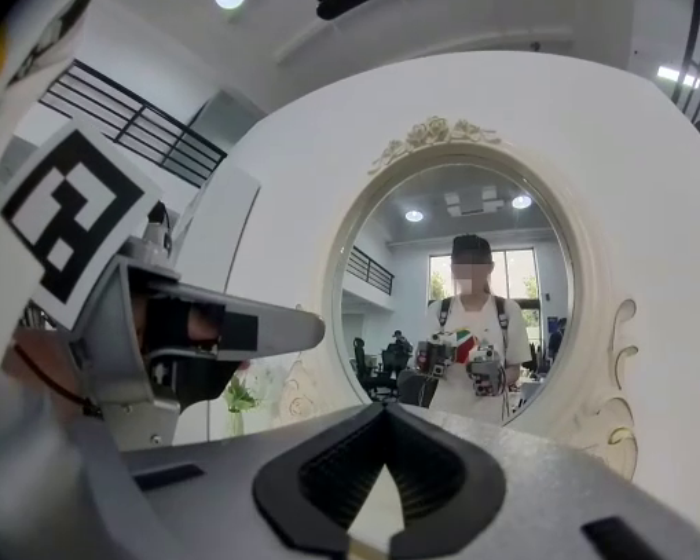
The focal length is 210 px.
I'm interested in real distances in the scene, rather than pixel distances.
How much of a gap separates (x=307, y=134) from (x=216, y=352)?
1258 millimetres

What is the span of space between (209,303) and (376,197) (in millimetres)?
489

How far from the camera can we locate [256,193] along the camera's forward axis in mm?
1150

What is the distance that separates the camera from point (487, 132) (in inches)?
12.68

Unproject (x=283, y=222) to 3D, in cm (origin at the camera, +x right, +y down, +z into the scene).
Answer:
(-24.9, -21.7, 77.4)

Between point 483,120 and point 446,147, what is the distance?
0.348 feet

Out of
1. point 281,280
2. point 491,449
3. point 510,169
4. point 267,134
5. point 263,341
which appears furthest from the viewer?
point 267,134

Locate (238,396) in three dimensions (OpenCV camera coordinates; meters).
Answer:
(-0.276, 0.270, 0.431)

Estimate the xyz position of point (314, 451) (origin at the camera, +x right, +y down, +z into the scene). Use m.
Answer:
(-0.014, 0.058, 0.058)

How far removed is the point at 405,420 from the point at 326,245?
44.8cm

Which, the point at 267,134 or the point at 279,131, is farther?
the point at 267,134

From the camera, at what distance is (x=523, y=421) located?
17.5 cm

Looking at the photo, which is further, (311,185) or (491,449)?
(311,185)

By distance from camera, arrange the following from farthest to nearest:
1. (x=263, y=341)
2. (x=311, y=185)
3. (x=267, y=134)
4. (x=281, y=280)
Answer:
1. (x=267, y=134)
2. (x=311, y=185)
3. (x=281, y=280)
4. (x=263, y=341)

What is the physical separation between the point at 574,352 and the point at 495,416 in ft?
0.472

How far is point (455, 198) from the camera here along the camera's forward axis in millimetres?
400

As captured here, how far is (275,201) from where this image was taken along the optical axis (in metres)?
0.912

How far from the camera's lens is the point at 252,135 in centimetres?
234.6

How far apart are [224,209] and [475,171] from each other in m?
1.123

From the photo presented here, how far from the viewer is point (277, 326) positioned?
0.375 ft

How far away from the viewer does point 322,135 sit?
34.90 inches

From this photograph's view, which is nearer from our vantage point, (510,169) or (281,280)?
(510,169)

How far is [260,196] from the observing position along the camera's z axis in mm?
1088
